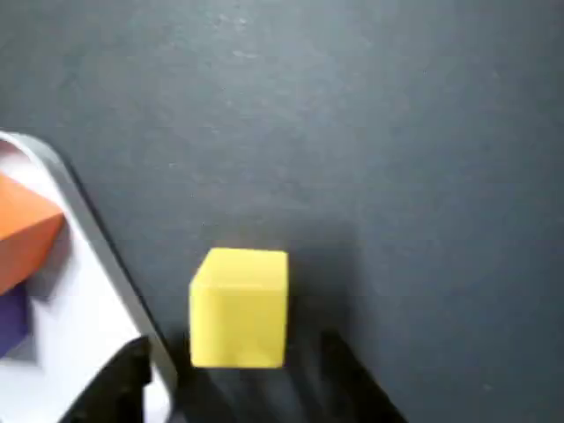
Prompt: Measure the straight-line distance from the yellow block at pixel 238,307 to the spot at 123,293. (in cm)
Response: 4.2 cm

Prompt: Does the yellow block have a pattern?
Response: No, it looks plain yellow.

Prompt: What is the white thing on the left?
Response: It is a tray with a raised rim.

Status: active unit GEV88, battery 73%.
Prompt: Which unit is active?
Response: GEV88

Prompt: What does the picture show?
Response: A yellow block sits on a dark surface beside a white tray holding an orange block and a purple block, with blurry dark gripper tips at the bottom.

